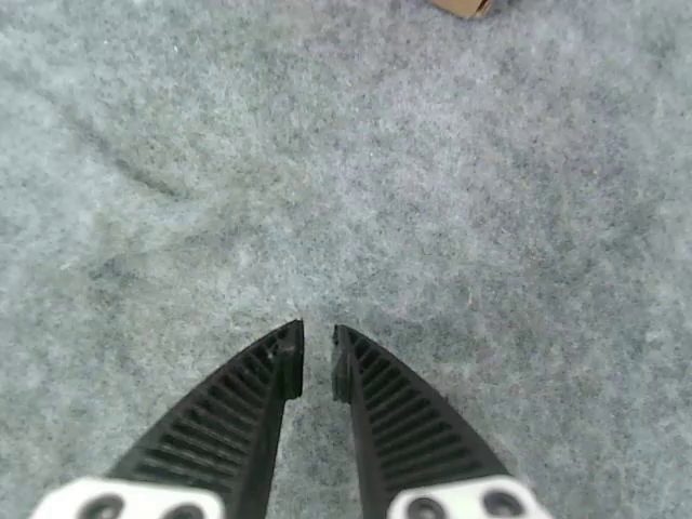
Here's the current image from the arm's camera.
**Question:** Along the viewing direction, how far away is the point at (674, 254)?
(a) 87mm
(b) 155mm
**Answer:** (b) 155mm

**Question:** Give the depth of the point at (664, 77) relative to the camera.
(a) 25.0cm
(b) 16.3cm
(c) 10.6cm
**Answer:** (b) 16.3cm

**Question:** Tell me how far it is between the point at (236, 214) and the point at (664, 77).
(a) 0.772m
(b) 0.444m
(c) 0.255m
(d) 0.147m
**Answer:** (d) 0.147m

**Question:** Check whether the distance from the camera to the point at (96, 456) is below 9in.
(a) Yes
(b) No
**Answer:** (a) Yes

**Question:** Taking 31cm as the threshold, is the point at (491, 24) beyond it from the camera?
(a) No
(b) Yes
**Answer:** (a) No

